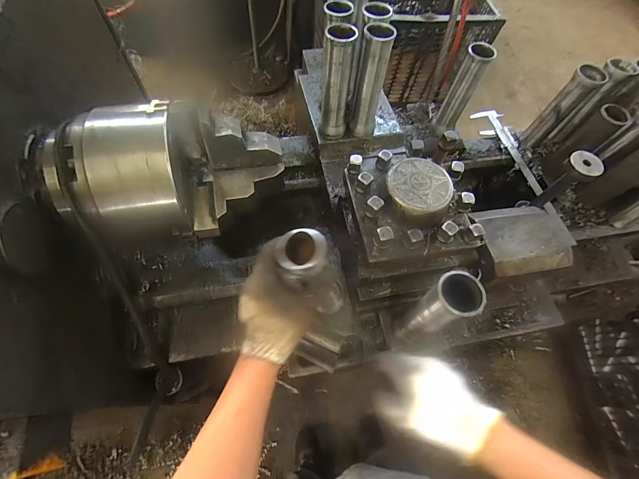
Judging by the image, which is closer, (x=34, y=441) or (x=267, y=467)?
(x=34, y=441)

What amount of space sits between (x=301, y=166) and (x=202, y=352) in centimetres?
43.2

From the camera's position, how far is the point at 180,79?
1.95 meters

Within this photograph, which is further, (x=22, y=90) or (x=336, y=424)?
(x=336, y=424)

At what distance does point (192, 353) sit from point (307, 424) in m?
0.82

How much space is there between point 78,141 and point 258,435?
404 millimetres

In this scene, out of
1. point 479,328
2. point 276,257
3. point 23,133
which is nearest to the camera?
point 276,257

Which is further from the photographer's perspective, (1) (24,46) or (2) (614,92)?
(2) (614,92)

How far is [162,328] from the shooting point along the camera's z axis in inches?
23.12

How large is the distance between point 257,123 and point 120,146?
3.394 feet

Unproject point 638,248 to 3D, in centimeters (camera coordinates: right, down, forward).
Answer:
(128.5, 3.5, 123.6)

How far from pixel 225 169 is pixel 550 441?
153.7 centimetres

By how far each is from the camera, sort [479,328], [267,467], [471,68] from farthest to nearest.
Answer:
1. [267,467]
2. [471,68]
3. [479,328]

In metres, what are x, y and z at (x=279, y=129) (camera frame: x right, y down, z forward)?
(-0.194, -0.537, 1.504)

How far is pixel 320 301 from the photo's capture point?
1.208ft

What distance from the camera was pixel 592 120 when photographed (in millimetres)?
599

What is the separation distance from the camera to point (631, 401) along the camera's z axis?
1.03 m

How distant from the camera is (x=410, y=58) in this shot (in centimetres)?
156.4

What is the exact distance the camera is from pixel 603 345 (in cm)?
114.1

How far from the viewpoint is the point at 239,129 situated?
443 mm

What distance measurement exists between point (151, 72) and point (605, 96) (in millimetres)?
2155

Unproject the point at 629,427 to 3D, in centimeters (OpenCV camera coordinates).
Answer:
(103.1, 62.5, 102.2)

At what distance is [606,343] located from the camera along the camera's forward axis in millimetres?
1133
